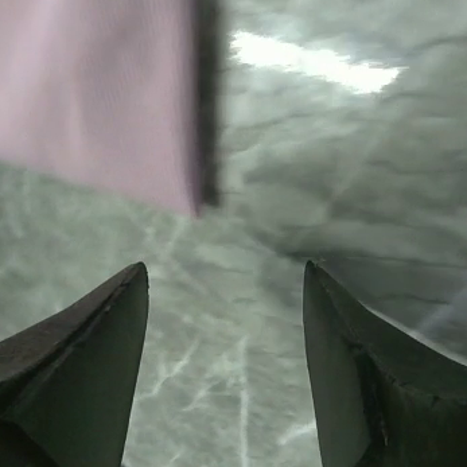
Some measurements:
Along the tool's pointing axis, how far past the tip is the pink cloth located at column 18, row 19?
A. 2.7 inches B. 1.3 inches
A
Left or right of the claw is the pink cloth?
A. right B. left
B
